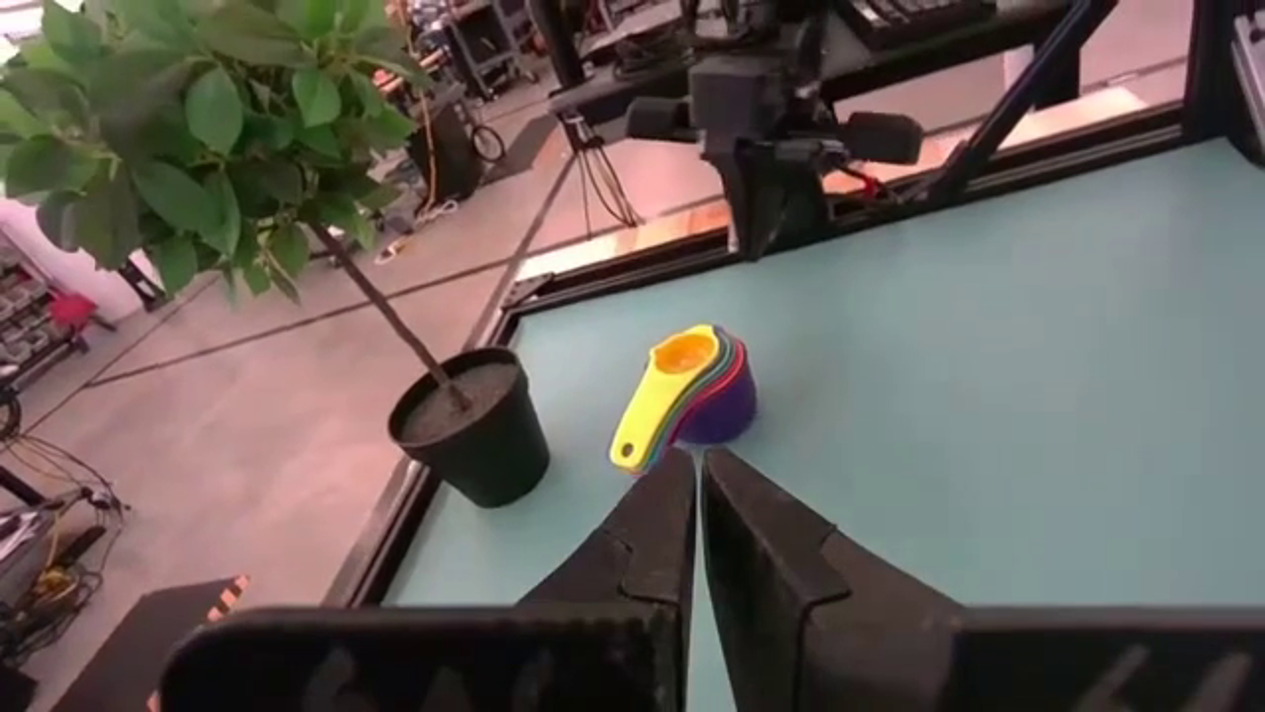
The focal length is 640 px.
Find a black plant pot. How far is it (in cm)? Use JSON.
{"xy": [489, 457], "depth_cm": 50.3}
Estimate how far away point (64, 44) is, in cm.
29.6
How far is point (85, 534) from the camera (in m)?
2.676
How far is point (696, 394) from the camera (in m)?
0.464
